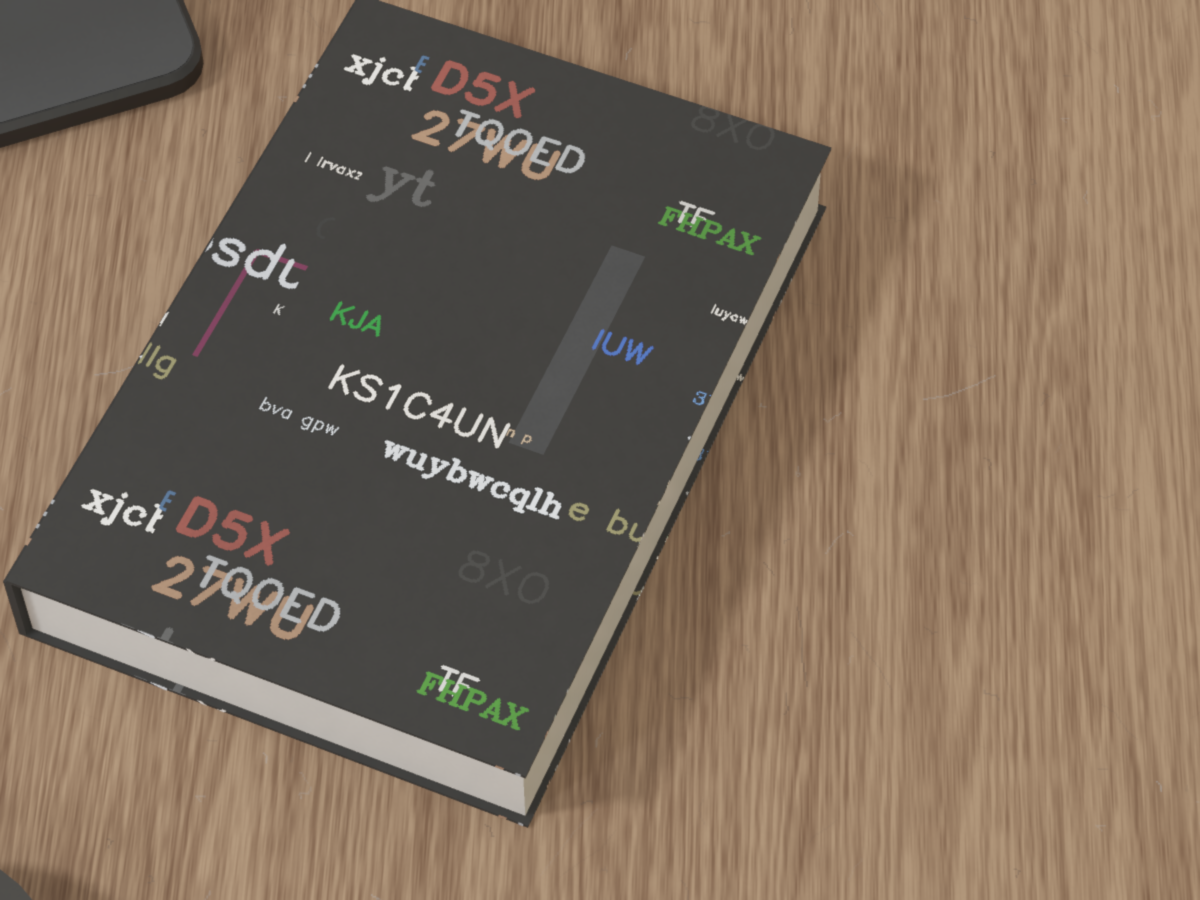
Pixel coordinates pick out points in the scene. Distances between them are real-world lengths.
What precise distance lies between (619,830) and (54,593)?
0.13m

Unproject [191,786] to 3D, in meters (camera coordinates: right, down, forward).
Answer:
(-0.086, 0.071, 0.689)

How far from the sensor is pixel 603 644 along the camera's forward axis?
70.1 centimetres

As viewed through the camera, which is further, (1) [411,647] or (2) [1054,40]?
(2) [1054,40]

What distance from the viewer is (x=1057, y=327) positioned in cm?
75.2

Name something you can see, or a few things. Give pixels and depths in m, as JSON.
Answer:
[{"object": "book", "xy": [427, 406], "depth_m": 0.713}]

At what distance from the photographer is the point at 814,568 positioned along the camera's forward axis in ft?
2.35

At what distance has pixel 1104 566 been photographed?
0.72 metres

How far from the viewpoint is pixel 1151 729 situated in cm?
69.5

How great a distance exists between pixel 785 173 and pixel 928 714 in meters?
0.13

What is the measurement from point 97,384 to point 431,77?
0.11 m

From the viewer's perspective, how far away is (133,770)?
2.267 ft

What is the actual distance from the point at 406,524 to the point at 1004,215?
0.17 m

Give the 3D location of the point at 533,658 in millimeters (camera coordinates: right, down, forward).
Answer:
(-14, 43, 678)

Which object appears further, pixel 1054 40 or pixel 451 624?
pixel 1054 40

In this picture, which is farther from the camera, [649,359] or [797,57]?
[797,57]

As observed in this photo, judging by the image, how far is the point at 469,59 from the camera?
30.16 inches

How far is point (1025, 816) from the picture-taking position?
0.68 meters
